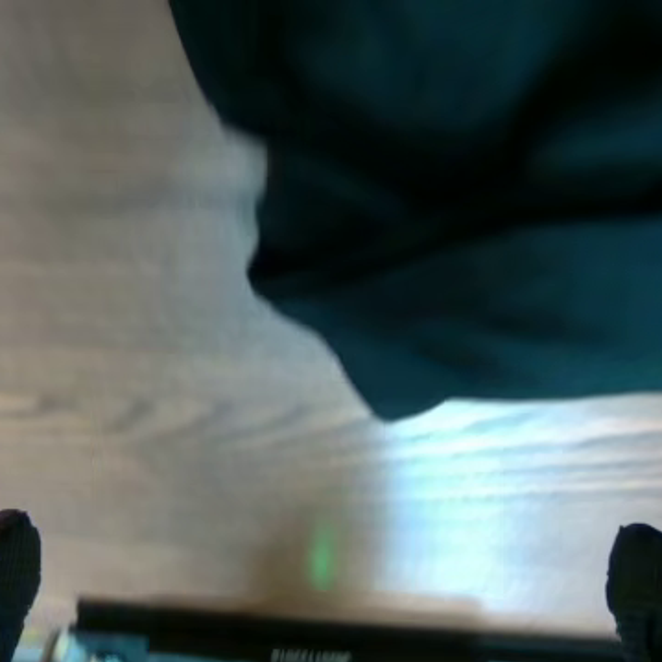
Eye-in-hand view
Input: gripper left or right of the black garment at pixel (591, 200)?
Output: left
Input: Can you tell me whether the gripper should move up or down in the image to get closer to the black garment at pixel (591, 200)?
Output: up
